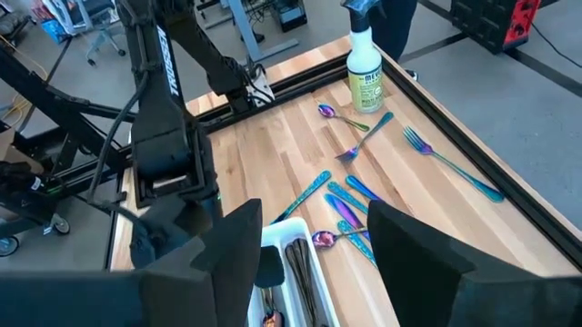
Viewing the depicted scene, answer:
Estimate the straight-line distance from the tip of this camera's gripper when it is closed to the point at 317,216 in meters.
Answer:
0.44

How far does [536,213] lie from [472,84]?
1.41 meters

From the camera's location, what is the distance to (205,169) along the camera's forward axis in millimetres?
304

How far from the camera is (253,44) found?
227.0 cm

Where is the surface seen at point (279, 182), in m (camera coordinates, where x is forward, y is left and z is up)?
(0.615, 0.020, -0.044)

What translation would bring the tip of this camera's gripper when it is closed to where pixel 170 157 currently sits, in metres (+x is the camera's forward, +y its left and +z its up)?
(0.187, 0.130, 0.022)

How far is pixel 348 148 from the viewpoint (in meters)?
0.62

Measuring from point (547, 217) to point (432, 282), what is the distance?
19.16 inches

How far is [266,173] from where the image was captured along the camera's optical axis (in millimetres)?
637

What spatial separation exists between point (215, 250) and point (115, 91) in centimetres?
309.9

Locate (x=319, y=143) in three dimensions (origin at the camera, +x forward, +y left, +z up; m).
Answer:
(0.650, -0.066, 0.038)

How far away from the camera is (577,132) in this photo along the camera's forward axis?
1.27 m

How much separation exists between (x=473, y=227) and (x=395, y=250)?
0.46 metres

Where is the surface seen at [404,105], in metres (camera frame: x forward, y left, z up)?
(0.649, -0.253, 0.122)

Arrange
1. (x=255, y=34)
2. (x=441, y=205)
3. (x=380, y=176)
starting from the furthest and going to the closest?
1. (x=255, y=34)
2. (x=380, y=176)
3. (x=441, y=205)

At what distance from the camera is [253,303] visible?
1.522 ft

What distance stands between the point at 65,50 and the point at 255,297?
172.69 inches

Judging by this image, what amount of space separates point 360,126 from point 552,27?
1.85 m

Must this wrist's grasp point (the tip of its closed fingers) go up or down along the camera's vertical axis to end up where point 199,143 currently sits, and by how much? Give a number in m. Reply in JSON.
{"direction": "up", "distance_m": 0.038}

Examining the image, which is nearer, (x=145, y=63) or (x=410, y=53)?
(x=145, y=63)

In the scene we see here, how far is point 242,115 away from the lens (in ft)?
2.52

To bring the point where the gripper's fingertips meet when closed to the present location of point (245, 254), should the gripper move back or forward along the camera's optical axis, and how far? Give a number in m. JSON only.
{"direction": "back", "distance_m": 0.030}

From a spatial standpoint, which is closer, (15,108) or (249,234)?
(249,234)

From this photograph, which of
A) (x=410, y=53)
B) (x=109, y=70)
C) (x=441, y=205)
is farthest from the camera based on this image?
(x=109, y=70)

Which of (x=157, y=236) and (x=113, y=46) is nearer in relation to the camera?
(x=157, y=236)

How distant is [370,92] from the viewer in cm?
61.9

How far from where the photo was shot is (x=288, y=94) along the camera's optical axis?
763 millimetres
